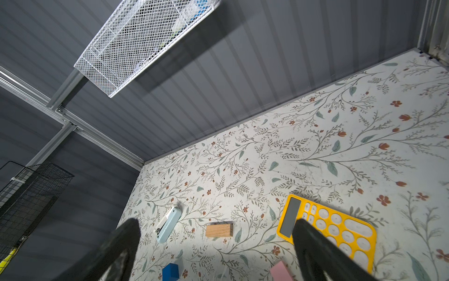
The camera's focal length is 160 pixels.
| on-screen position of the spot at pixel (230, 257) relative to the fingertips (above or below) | below |
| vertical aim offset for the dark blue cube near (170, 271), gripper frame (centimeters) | 37 down |
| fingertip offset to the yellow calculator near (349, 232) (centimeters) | 23 right, 17 down and 10 forward |
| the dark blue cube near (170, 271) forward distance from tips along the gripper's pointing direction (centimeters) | 15 |
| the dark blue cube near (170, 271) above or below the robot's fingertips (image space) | below |
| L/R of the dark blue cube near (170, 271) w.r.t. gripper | left |
